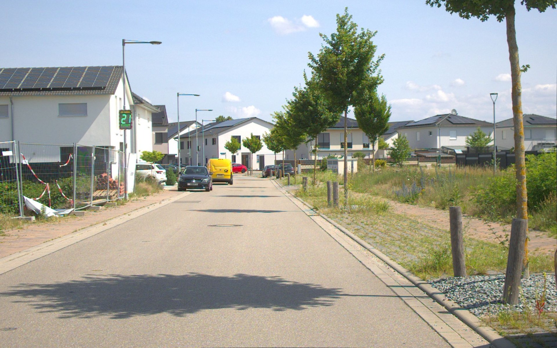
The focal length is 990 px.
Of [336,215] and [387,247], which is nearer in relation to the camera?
[387,247]

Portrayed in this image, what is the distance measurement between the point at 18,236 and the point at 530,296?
1205cm

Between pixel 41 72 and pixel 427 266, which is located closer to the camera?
pixel 427 266

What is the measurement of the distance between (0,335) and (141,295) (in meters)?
2.68

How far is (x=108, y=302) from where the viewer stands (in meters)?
10.3

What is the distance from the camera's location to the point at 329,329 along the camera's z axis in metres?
8.83

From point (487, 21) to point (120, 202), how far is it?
25.4 meters

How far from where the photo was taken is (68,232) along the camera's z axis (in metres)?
20.4

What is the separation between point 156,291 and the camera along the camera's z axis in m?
11.3

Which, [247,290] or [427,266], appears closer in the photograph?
[247,290]

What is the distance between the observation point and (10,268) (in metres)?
13.5

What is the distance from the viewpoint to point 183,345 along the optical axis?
8.07 m

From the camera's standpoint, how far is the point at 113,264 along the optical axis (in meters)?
14.1

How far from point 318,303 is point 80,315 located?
2428 millimetres

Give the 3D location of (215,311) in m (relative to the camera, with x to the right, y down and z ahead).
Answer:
(-0.60, 1.37, 9.72)

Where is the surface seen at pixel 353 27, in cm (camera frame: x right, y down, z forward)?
(239, -441, 3093)

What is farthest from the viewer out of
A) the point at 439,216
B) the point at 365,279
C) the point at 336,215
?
the point at 336,215

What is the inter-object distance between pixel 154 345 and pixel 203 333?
0.64m

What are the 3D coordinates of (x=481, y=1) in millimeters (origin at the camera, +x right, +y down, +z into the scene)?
(2175, -1783, 10543)

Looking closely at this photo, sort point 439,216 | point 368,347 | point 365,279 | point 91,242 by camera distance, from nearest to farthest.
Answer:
1. point 368,347
2. point 365,279
3. point 91,242
4. point 439,216

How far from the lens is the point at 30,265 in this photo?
1400 centimetres

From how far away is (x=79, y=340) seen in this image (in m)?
8.25

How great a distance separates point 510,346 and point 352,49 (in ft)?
75.2
